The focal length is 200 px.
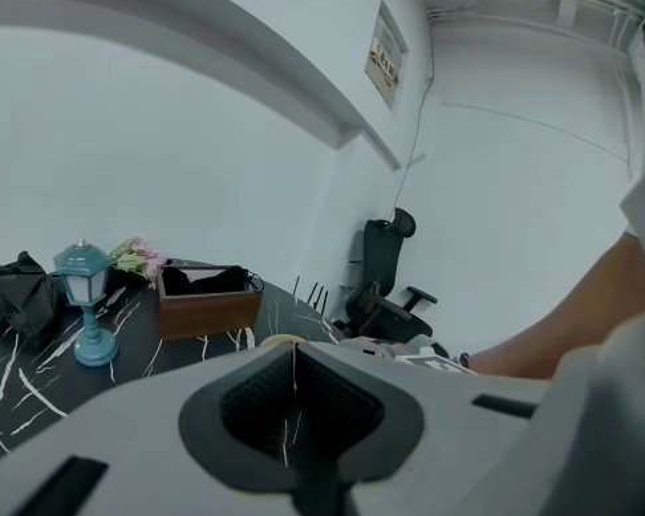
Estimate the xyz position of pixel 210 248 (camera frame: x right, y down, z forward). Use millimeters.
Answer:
(-408, -31, 658)

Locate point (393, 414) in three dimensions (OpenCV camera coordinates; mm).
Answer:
(21, 44, 48)

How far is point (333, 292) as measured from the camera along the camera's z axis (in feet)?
4.649

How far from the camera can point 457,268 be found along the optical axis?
4.347ft

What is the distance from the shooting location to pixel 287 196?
0.856m

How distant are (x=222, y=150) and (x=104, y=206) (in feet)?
1.303

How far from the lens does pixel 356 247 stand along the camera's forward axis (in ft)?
4.622

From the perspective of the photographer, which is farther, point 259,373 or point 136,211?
point 136,211

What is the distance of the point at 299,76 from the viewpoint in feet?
1.900

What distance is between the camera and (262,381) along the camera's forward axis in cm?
7.2

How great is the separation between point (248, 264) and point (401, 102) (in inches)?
52.78

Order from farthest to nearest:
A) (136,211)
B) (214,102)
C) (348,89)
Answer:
(348,89) > (214,102) > (136,211)

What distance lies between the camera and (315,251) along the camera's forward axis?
44.52 inches

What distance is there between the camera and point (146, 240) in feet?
1.527

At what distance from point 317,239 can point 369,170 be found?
528 mm

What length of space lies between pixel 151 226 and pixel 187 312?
378mm

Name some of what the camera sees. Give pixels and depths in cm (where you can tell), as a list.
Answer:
- black bag (21,295)
- wooden box (207,304): 31.5 cm
- office chair (386,281): 144.4 cm
- blue lantern lamp (90,295)

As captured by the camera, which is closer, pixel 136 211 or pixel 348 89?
pixel 136 211
